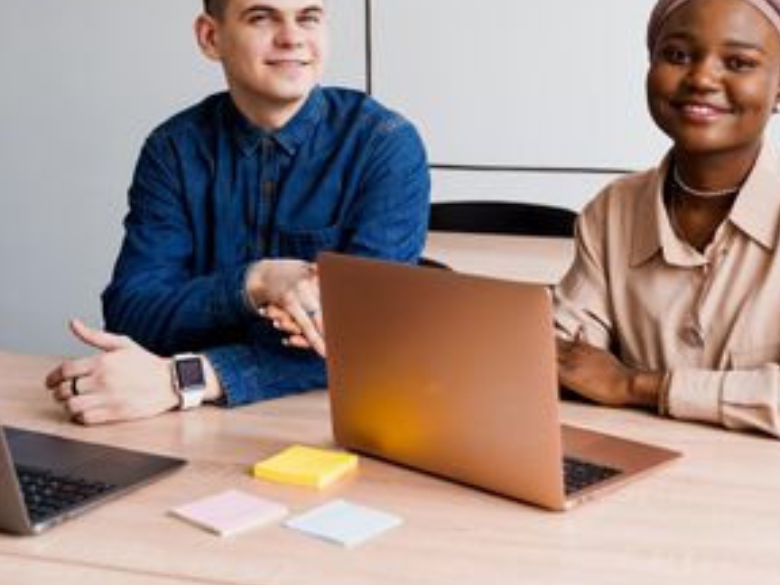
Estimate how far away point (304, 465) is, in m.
1.373
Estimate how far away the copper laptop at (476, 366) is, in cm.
130.6
